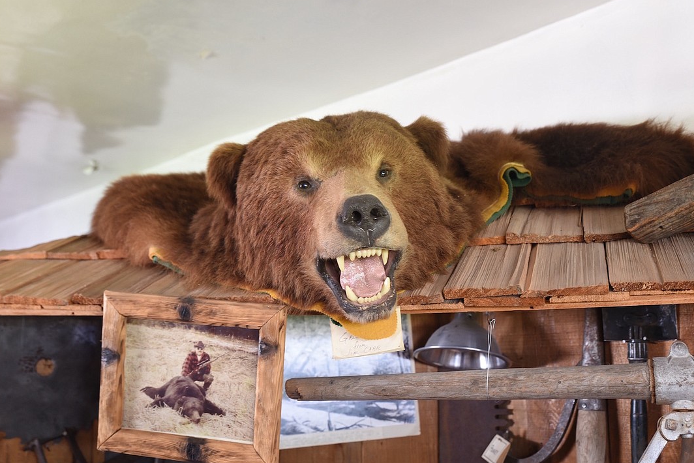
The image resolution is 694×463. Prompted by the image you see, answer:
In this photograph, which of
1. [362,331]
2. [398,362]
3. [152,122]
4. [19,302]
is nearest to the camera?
[362,331]

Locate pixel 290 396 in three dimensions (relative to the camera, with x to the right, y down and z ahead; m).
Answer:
(-0.13, 0.39, 1.59)

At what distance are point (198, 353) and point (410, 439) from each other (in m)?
0.76

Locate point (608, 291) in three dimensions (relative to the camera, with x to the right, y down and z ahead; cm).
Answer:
(49, 11, 126)

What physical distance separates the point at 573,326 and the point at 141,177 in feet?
4.31

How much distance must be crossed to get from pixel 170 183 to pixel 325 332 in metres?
0.63

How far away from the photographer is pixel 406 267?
1407 mm

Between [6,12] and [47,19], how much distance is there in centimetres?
10

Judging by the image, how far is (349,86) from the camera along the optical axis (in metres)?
2.34

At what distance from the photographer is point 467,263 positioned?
1495 mm

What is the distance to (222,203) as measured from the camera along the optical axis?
159 cm

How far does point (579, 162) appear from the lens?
5.64ft

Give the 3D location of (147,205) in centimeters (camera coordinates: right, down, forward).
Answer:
(-54, -7, 186)

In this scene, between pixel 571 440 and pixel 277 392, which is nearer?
pixel 277 392

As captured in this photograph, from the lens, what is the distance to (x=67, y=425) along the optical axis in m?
2.01

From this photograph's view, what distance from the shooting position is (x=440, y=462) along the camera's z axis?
6.36 feet

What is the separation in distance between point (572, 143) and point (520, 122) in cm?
37

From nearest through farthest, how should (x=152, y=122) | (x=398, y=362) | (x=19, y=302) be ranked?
(x=19, y=302) < (x=398, y=362) < (x=152, y=122)

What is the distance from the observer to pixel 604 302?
1291 millimetres

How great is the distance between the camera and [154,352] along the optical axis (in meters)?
1.59

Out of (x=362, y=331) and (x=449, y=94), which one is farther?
(x=449, y=94)

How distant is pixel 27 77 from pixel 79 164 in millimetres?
920
